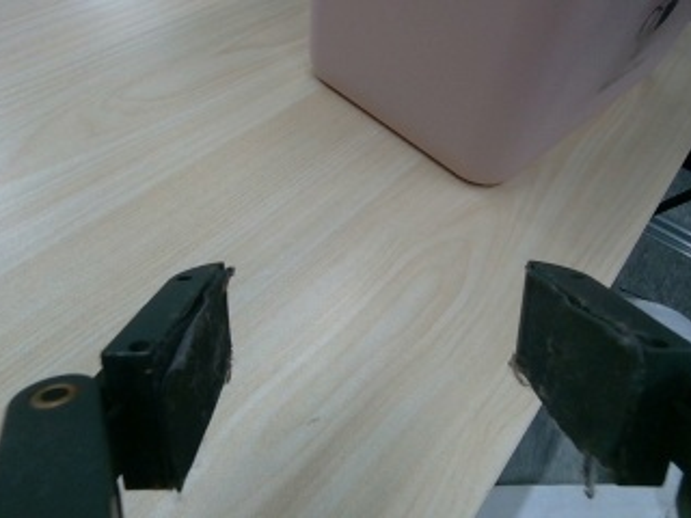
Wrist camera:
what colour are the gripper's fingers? the gripper's fingers are black.
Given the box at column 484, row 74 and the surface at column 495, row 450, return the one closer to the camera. The surface at column 495, row 450, I think.
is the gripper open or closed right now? wide open
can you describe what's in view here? a pale wood-grain tabletop fills most of the view, with a smooth pinkish container with rounded corners partly visible at the top. two dark, worn gripper fingers reach in from the left and right with nothing between them. past the table's edge on the right there's a dark grey floor and something whitish lower down.
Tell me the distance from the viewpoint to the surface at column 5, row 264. It's about 18.7cm away.
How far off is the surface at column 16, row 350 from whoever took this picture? The depth is 16.6cm.
